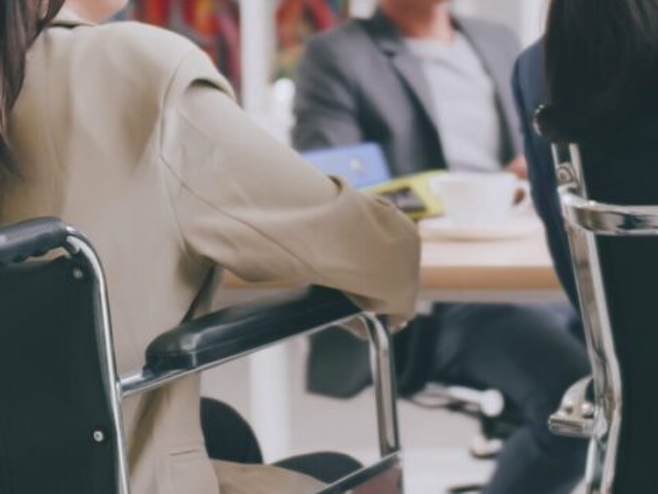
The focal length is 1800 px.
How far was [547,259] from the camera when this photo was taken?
1850mm

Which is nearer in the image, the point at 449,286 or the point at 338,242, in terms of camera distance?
the point at 338,242

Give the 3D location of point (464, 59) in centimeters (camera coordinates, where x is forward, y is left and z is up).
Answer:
(319, -24, 33)

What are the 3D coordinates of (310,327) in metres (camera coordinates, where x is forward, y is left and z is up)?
(1.47, 0.01, -0.07)

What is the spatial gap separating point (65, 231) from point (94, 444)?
0.47ft

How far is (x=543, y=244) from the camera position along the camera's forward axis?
6.57 ft

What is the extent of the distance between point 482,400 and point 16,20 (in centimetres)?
126

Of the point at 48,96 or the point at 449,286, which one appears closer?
the point at 48,96

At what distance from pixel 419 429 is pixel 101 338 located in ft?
10.7

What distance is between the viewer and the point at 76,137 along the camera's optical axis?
1404 millimetres

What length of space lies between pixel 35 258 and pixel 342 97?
5.58 ft

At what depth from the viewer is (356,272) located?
4.93 feet

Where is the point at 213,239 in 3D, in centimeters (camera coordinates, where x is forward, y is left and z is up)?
(143, 9, 1)

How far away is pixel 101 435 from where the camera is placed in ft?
3.90

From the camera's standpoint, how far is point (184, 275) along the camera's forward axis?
1.45 meters

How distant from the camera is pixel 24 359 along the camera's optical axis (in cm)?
120

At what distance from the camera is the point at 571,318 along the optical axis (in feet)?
8.58

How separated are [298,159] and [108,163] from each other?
16 cm

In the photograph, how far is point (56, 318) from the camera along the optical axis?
1185 mm

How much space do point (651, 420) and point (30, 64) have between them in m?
0.56

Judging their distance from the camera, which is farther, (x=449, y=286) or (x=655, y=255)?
(x=449, y=286)
